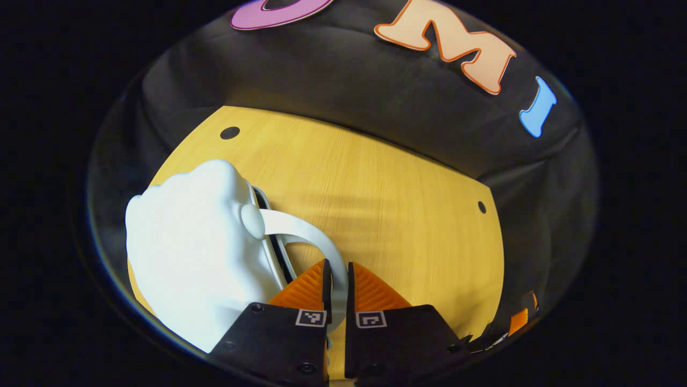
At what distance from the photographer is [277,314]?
0.198 feet

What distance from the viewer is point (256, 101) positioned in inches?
15.00

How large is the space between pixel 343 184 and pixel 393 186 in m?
0.125

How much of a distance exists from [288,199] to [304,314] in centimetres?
26.9

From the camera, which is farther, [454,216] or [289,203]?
[454,216]

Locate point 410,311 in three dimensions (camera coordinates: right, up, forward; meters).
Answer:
(0.034, -0.066, 0.064)

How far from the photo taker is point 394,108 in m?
0.364

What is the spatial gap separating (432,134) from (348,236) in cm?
38.7

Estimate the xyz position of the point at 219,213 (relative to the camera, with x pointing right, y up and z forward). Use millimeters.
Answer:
(-102, -15, 112)

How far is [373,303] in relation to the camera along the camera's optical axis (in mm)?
81

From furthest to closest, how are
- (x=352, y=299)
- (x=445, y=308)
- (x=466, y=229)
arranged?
(x=466, y=229), (x=445, y=308), (x=352, y=299)

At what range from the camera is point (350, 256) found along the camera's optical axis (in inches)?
11.24

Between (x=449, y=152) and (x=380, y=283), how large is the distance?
51.0cm

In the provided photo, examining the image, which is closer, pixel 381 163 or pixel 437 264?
pixel 437 264

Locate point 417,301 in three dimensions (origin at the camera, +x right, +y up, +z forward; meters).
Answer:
(0.147, -0.237, 0.263)

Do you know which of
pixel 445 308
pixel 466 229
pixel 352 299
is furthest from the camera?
pixel 466 229

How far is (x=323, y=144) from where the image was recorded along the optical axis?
40.6 cm

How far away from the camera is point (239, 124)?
37.7 centimetres

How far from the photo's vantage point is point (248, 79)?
30.2 centimetres

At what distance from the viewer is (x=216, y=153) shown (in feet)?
1.038

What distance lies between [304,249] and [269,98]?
0.448 m

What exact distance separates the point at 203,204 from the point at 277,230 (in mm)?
73

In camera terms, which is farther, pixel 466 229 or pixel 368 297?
pixel 466 229
